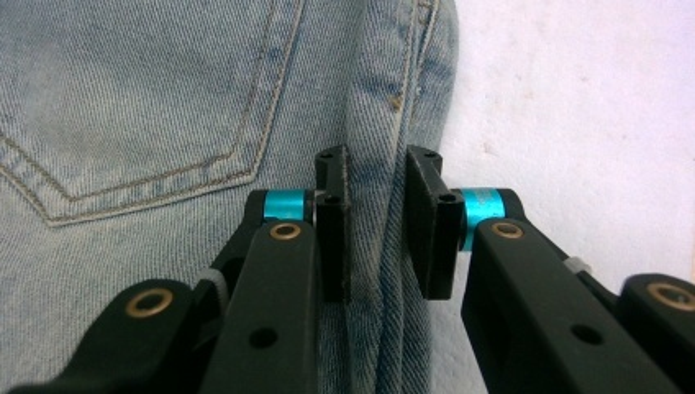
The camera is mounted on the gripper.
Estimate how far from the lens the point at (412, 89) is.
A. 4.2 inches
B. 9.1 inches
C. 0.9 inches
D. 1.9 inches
A.
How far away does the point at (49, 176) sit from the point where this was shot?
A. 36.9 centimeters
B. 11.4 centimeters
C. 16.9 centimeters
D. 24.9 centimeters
B.
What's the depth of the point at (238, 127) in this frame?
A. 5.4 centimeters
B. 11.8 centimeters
B.
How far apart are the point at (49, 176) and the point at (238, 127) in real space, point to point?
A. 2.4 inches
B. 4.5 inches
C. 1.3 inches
A.
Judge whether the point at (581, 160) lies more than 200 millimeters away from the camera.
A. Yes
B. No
B.
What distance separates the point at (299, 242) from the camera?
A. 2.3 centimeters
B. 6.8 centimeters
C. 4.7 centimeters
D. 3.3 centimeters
B.
